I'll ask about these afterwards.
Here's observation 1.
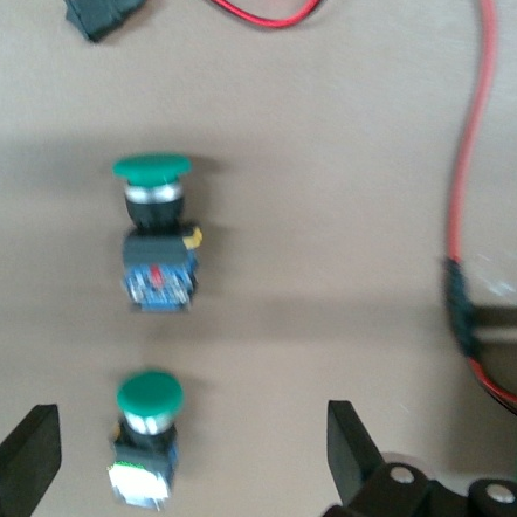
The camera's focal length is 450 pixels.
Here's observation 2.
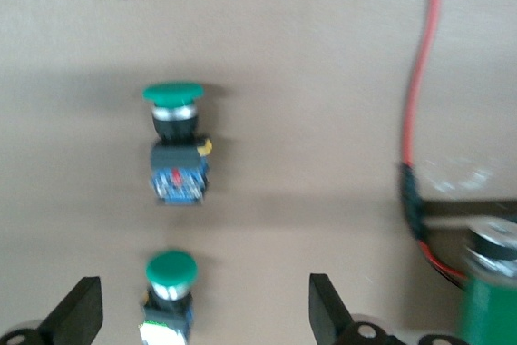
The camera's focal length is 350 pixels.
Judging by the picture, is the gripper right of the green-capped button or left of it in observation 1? right
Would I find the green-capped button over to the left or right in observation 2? left
